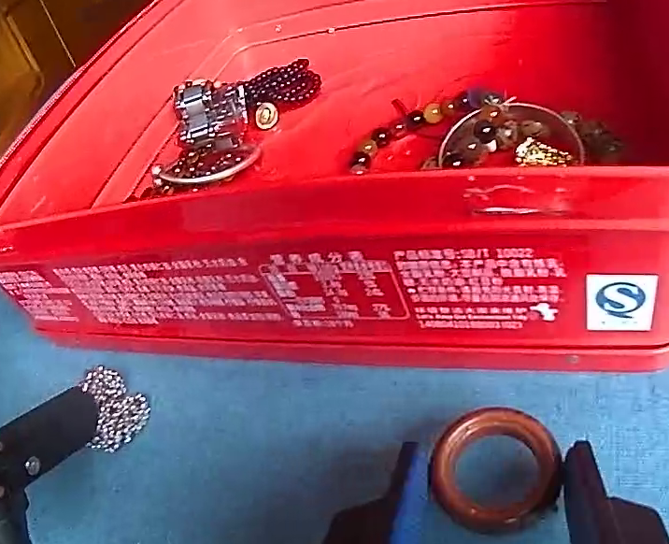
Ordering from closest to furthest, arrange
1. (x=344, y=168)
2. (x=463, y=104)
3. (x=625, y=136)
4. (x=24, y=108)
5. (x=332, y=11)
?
(x=625, y=136)
(x=463, y=104)
(x=344, y=168)
(x=332, y=11)
(x=24, y=108)

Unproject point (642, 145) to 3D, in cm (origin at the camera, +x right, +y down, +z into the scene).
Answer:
(10.6, -4.7, 17.9)

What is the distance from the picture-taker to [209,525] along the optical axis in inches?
5.79

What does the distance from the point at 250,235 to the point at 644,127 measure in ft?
0.487

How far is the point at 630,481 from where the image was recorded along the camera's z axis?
4.45 inches

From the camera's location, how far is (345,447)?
0.148m

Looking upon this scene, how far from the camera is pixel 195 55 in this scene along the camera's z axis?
1.037 ft

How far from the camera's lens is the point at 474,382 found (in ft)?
0.478

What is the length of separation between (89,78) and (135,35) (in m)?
0.041

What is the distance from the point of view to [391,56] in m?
0.282

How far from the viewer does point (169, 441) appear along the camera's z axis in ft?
0.562

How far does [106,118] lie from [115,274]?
13.2 centimetres

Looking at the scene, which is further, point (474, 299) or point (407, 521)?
point (474, 299)

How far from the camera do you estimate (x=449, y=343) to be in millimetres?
142

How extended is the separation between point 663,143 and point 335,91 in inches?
6.25

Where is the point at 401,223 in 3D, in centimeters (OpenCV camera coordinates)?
(1.3, -1.0, 11.3)

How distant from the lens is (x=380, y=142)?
0.741 ft

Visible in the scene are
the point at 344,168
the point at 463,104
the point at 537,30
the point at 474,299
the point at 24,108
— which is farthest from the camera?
the point at 24,108

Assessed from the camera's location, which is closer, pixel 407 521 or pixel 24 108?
pixel 407 521

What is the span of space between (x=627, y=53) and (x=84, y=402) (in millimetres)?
257

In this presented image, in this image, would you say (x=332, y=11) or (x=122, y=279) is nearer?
(x=122, y=279)

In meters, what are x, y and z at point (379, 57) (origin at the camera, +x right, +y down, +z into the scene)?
(0.019, -0.111, 0.285)
